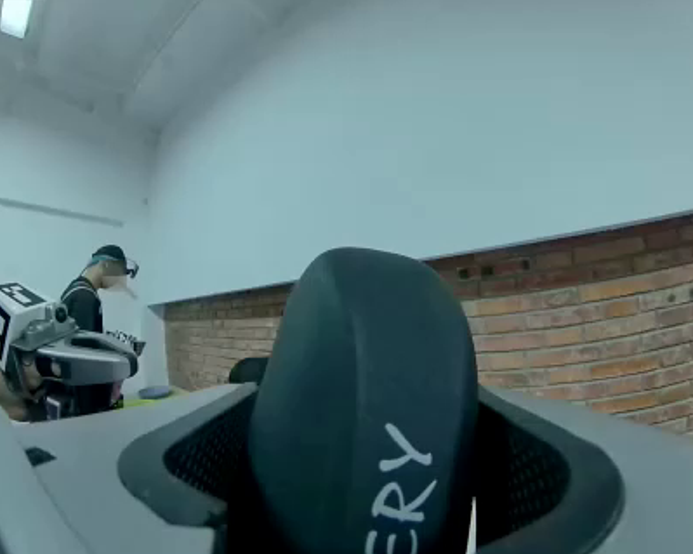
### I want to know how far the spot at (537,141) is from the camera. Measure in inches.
~22.4 in.

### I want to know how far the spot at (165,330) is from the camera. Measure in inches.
~79.8 in.

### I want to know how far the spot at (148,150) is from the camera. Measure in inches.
~83.1 in.

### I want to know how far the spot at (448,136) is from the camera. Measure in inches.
~27.9 in.

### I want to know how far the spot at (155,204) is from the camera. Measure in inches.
~78.4 in.

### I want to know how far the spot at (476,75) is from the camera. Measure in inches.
~25.7 in.

